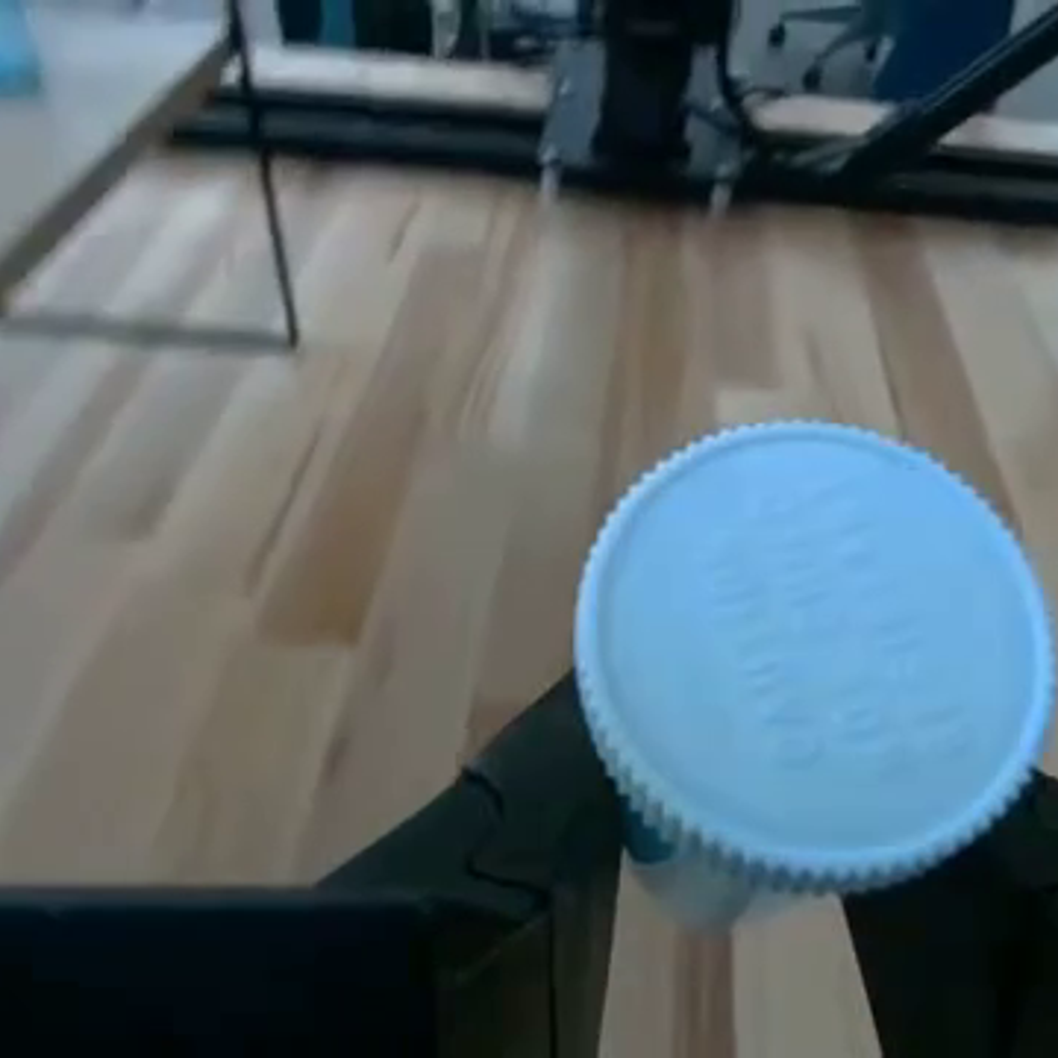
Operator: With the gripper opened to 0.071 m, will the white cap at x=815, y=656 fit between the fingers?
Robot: Yes
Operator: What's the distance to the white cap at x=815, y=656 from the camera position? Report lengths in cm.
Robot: 6.6
